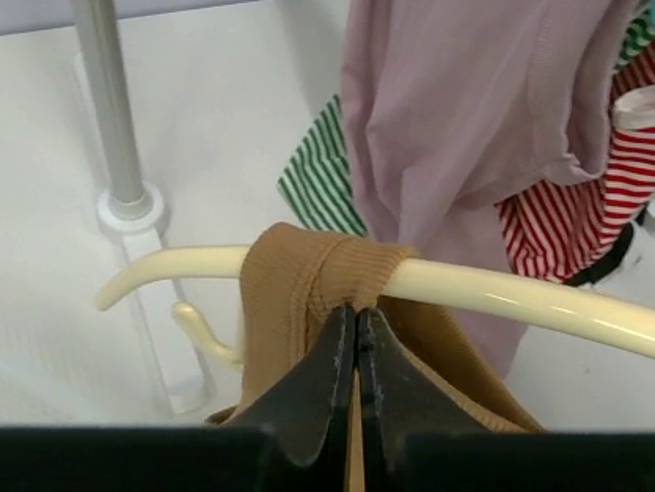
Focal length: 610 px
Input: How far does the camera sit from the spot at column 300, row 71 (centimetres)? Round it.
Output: It's roughly 67 cm from the lens.
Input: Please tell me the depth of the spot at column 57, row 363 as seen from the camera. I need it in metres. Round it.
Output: Maybe 0.49 m.
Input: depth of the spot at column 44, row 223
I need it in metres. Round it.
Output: Around 0.55 m.
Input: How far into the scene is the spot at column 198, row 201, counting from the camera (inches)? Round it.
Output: The spot at column 198, row 201 sits about 23 in away.
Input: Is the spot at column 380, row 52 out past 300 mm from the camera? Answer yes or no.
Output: yes
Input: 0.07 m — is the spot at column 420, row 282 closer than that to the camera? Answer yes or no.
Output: no
